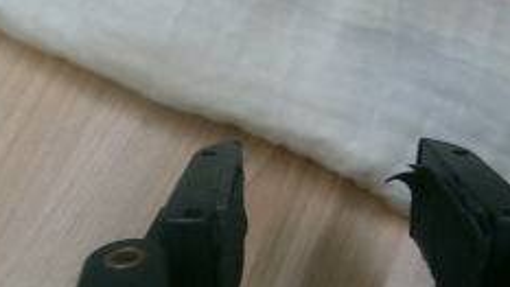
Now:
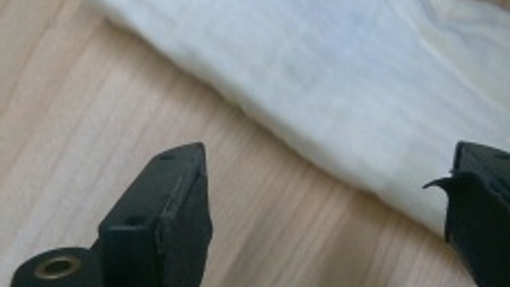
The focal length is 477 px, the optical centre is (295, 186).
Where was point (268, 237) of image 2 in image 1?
hidden
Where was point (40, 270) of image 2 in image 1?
on the gripper
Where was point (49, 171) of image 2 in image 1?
out of view
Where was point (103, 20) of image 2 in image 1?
out of view
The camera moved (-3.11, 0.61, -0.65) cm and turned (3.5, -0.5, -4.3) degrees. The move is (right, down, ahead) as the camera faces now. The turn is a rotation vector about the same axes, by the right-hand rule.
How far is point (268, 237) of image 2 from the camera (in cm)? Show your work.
In image 1: hidden, so can't triangulate
Depth by eye ≈ 12.7 cm
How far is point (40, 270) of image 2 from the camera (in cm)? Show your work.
In image 1: it moves with the camera, so can't triangulate
Depth by eye ≈ 7.1 cm
